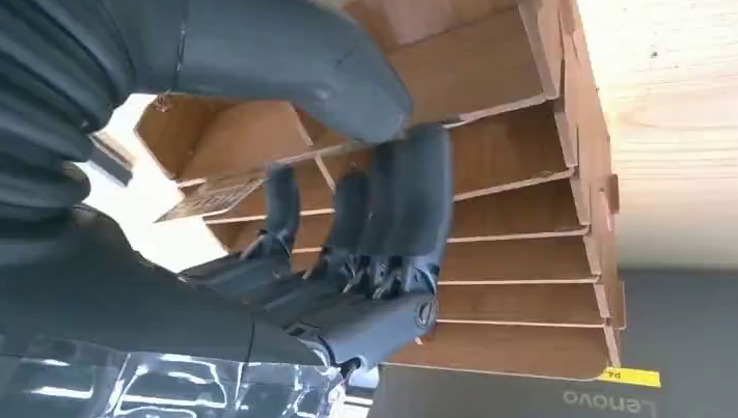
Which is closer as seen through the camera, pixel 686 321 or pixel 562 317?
pixel 562 317

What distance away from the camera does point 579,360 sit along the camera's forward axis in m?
0.200

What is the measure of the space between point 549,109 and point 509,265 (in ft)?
0.222

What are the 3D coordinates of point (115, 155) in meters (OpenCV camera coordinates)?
(-0.215, -0.046, 0.396)

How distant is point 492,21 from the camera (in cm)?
17.0

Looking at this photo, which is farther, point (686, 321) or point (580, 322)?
point (686, 321)

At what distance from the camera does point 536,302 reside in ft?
0.655

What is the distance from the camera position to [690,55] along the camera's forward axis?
195mm

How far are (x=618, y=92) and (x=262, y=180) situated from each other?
18.2 cm

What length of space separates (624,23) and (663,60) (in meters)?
0.030

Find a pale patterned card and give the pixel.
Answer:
[211,196]

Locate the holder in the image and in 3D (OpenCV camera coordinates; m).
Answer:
(517, 222), at (0.059, 0.005, 0.173)

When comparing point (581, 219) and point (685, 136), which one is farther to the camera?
point (685, 136)

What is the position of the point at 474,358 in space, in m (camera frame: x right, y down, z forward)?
(0.055, 0.077, 0.228)

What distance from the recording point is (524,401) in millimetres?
315

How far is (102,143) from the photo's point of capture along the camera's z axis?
0.385 metres

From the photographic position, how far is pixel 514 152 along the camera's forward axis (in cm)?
16.4

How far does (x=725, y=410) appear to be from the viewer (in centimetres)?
27.0

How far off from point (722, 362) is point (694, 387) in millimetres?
29
